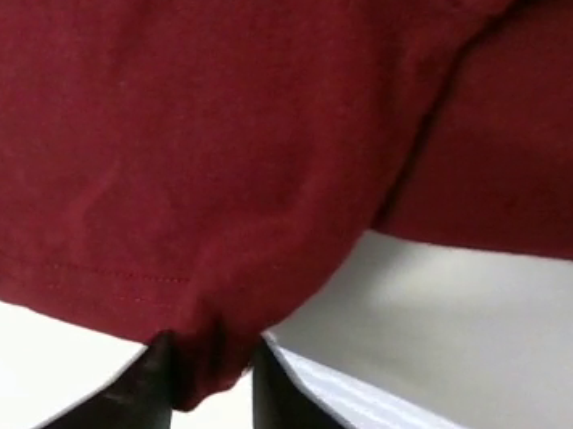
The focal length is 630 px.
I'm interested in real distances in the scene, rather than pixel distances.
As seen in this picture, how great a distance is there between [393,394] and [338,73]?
0.248 ft

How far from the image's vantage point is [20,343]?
0.210m

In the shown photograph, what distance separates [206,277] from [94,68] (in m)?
0.048

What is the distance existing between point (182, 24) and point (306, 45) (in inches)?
0.96

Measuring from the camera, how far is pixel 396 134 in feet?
0.327

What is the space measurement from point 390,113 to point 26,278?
13.5 centimetres

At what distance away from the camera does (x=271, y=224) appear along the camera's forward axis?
0.120 metres

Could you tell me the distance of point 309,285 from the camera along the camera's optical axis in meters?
0.122

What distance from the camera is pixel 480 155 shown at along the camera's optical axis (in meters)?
0.097

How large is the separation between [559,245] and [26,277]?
5.89 inches

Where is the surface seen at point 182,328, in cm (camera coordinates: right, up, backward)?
(-2.4, -2.6, -14.3)

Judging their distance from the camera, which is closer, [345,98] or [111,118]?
[345,98]

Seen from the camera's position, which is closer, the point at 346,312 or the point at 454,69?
the point at 454,69

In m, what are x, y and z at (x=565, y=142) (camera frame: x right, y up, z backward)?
(0.038, 0.010, -0.090)

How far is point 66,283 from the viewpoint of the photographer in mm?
175

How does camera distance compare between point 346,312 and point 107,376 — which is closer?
point 346,312

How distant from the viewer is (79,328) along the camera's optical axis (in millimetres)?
189

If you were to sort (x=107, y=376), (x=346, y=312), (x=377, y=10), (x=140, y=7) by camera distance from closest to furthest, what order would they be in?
(x=377, y=10) < (x=140, y=7) < (x=346, y=312) < (x=107, y=376)

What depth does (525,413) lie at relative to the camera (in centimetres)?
12.4

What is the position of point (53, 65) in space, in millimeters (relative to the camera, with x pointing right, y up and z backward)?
(-49, 31, -131)

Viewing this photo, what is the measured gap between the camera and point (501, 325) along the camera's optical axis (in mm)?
121

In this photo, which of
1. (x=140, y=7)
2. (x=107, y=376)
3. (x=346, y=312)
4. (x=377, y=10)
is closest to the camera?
(x=377, y=10)
